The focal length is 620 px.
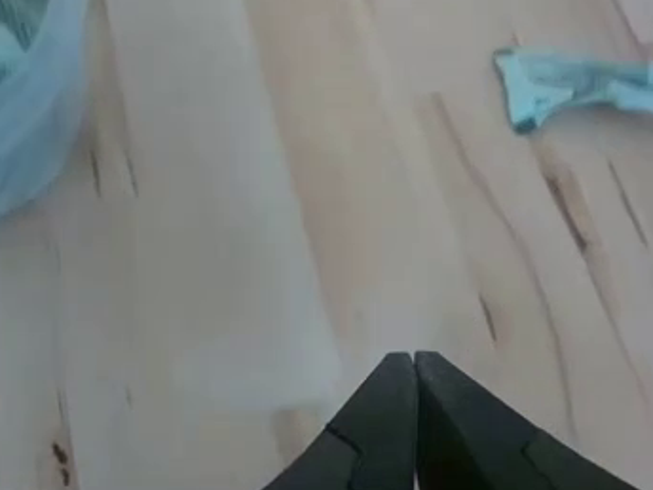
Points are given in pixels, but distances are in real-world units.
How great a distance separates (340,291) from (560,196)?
7.6cm

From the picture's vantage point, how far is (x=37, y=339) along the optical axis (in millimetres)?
163

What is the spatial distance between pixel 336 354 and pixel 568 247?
0.077 m

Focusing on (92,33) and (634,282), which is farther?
(92,33)

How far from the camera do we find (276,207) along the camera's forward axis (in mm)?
181

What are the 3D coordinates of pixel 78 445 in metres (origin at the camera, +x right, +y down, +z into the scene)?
(-0.062, 0.050, 0.154)

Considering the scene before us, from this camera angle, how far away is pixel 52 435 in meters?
0.154

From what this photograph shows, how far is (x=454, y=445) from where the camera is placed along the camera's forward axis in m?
0.073

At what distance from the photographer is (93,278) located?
0.170m

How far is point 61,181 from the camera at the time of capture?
0.180 m

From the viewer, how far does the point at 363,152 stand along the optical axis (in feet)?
0.622

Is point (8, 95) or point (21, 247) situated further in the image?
point (21, 247)

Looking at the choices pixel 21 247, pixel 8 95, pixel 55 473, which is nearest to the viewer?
pixel 8 95

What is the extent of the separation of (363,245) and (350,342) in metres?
0.029

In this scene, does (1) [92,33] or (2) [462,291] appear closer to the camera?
(2) [462,291]

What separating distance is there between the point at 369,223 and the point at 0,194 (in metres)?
0.097

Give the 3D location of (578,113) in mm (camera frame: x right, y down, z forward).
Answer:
(83, -43, 199)

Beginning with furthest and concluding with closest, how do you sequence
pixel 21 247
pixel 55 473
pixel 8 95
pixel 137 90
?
pixel 137 90, pixel 21 247, pixel 55 473, pixel 8 95

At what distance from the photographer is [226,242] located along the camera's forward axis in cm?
17.6

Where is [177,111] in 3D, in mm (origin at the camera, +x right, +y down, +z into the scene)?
(-45, -41, 191)

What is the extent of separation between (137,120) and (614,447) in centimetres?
16.5

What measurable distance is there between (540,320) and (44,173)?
5.56 inches

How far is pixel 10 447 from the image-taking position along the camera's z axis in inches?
6.01
